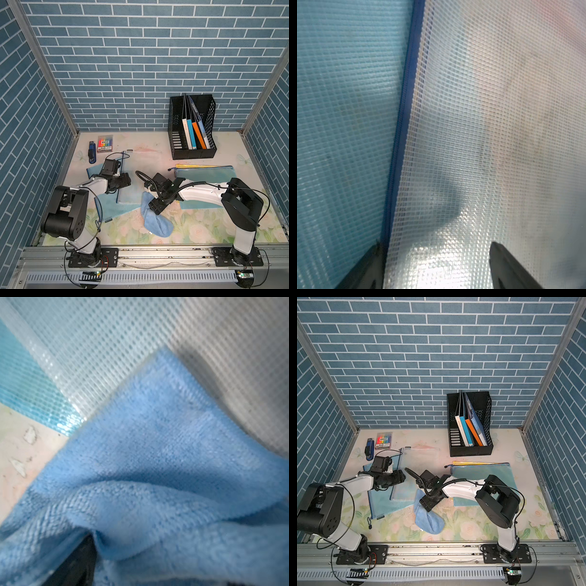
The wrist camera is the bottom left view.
what is distance of the bunched blue cloth at <170, 446> to the camera
A rough figure will do.
Approximately 8 cm.
Let me know the depth of the spot at <57, 487>. A rough figure will do.
Approximately 9 cm.
Find the depth of the spot at <67, 327>. A rough figure will do.
Approximately 9 cm.
I need to know if the spot at <226, 448> is closer than 17 cm to the camera. True or false?
True.
what is distance of the spot at <174, 351> to the camera
A rough figure will do.
Approximately 8 cm.
Looking at this photo, what's the depth of the spot at <94, 392>? A rough figure will do.
Approximately 10 cm.
How far away does the spot at <231, 319> sit from the point where this was shot? A rough figure will do.
Approximately 8 cm.
how about the spot at <71, 481>, is it farther than 23 cm from the camera
True or false?
False.
